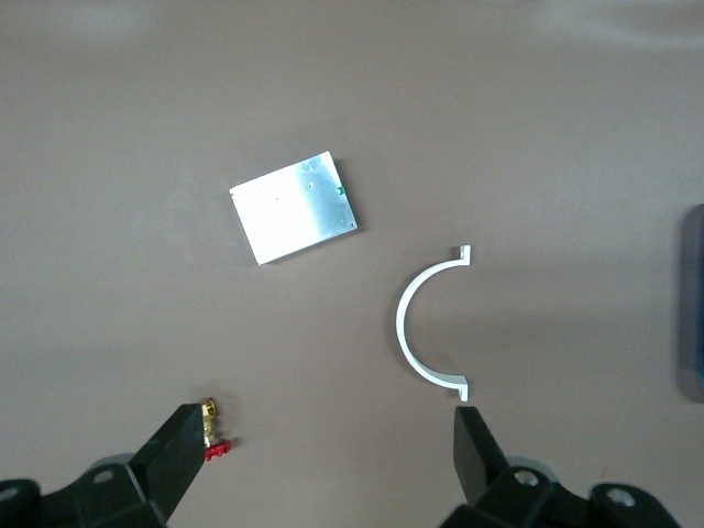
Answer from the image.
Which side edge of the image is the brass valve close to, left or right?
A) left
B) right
A

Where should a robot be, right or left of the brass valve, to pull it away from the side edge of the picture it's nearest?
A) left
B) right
B

